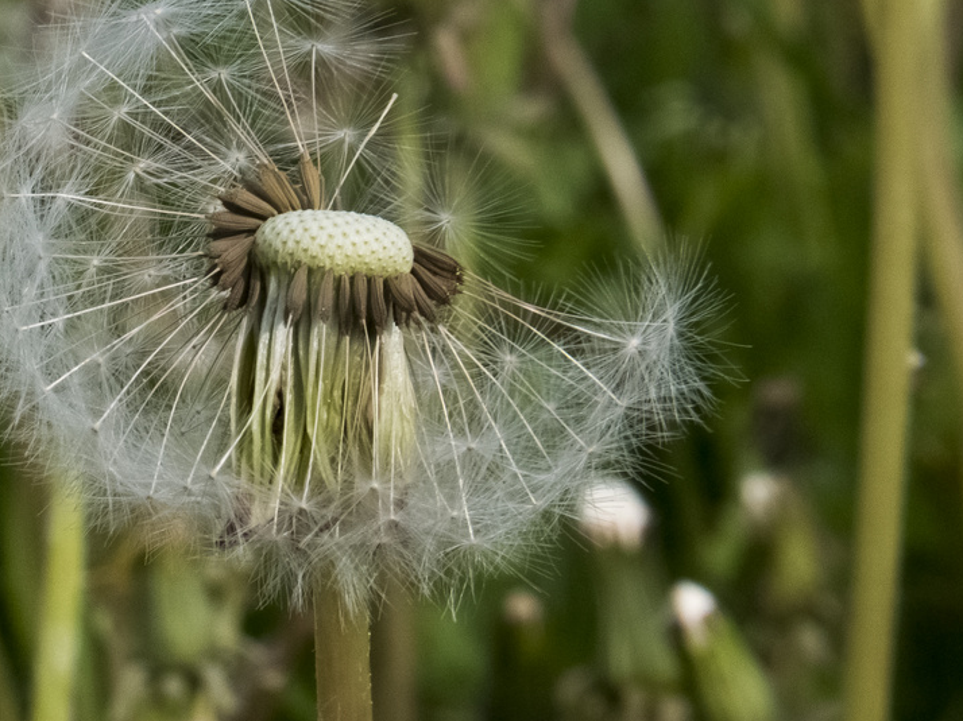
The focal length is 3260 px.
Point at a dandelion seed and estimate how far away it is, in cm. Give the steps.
Pixel: (285, 302)
Edge pixels: (15, 99), (565, 511)
Span in the image = sqrt((565 - 15)^2 + (511 - 99)^2) = 687 px
Actual span: about 4.4 cm
Depth = focal length * actual span / span in the image = 3260 * 4.4 / 687 = 20.9 cm
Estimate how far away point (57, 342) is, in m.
0.211
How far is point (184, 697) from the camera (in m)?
0.280
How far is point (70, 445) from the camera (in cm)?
20.5
